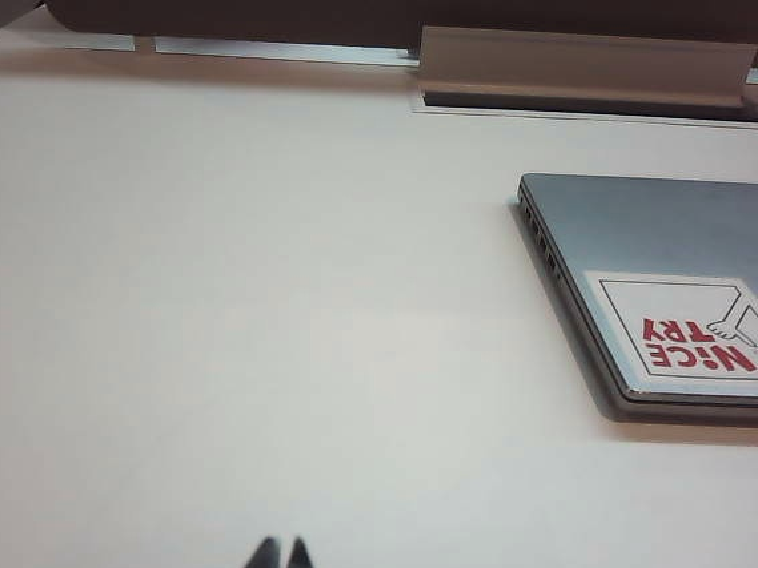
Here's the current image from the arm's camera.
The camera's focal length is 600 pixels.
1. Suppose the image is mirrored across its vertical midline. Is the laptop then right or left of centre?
left
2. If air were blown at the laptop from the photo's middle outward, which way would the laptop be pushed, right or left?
right
